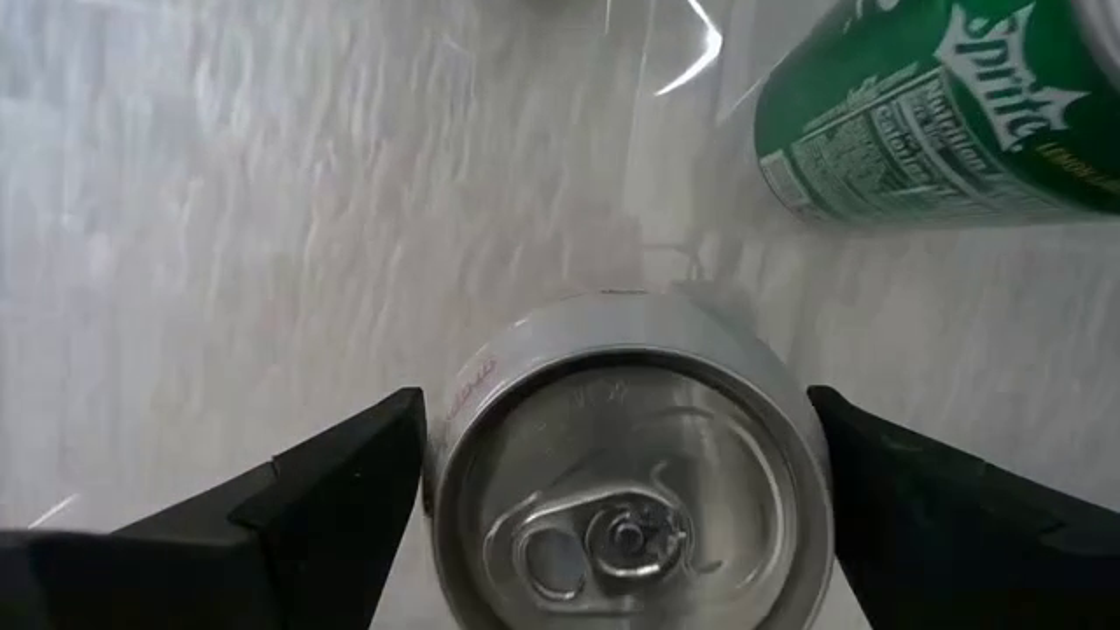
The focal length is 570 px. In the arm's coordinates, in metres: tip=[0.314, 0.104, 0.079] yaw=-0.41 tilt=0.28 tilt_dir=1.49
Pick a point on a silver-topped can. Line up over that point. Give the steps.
Silver-topped can: at (625, 473)
Where the gripper would land: (616, 418)
Gap right in the image ≈ 0.001 m
Gap up in the image ≈ -0.006 m
Image right, in the arm's axes = (cos(yaw), sin(yaw)) = (cos(-0.41), sin(-0.41)) = (0.917, -0.399)
Image up, in the arm's axes = (-sin(yaw), cos(yaw)) = (0.399, 0.917)
Move = gap right × image right + gap up × image up = 0.001 × (0.917, -0.399) + (-0.006) × (0.399, 0.917) = (-0.001, -0.006) m
Target = tip + move = (0.314, 0.104) + (-0.001, -0.006) = (0.313, 0.098) m
Distance to move = √((-0.001)² + (-0.006)²) = 0.006 m
Already lined up (within 0.02 m)? 0.006 < 0.02, so yes
